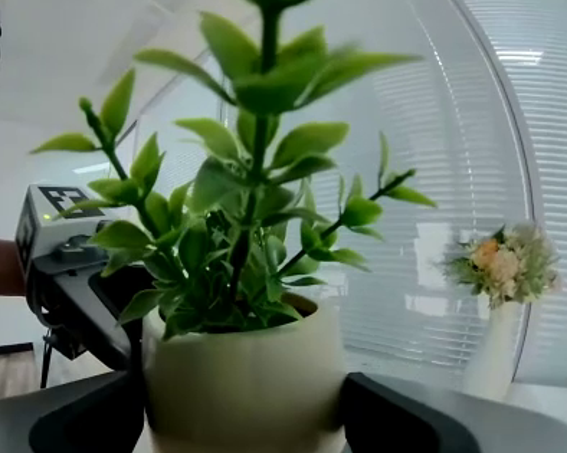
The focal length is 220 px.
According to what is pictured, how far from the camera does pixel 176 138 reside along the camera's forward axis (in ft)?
4.085

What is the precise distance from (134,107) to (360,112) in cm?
224.8

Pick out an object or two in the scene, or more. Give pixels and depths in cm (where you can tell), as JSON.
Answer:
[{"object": "pot", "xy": [246, 397], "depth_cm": 5.7}, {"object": "vase", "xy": [491, 357]}]

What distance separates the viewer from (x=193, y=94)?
1.209 metres

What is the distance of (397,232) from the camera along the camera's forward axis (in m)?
0.600

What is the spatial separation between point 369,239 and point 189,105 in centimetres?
128.5

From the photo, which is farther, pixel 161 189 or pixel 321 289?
pixel 161 189

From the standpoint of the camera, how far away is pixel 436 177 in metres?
0.558

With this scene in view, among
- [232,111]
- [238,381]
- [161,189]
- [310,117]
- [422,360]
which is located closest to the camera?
[238,381]

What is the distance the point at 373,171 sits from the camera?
0.652 metres

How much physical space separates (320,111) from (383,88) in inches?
8.90

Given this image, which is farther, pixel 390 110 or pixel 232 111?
pixel 232 111

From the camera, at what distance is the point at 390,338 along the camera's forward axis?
1.857 feet

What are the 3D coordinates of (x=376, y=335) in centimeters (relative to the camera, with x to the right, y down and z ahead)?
(29.0, 31.8, 58.8)

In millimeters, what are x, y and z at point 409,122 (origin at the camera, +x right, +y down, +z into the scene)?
(379, -316, 606)

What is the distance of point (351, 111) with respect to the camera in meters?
0.702

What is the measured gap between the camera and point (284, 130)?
0.828m

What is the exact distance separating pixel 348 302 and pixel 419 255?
0.814ft
